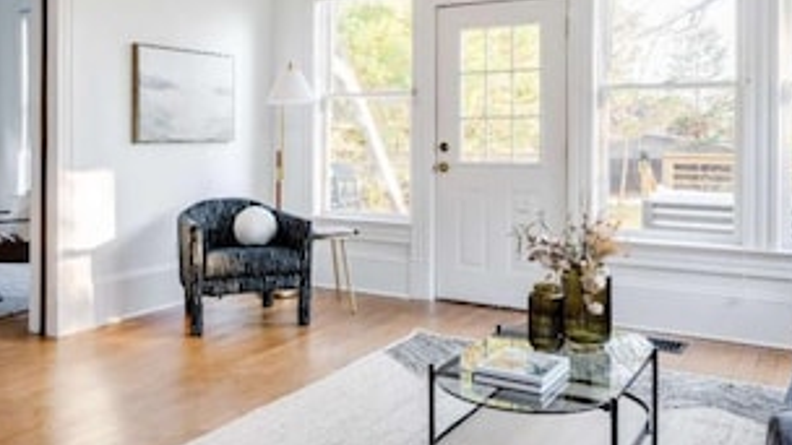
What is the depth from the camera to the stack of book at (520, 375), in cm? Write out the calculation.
Edge pixels: (474, 357), (567, 383)
Actual span parallel to the image plane ≈ 30.4 cm
Apparent span = √((567 − 474)² + (383 − 357)²) = 97 px
Focal length ≈ 800 px
Distance from the camera = focal length × actual span / apparent span = 800 × 30.4 / 97 = 250.7 cm
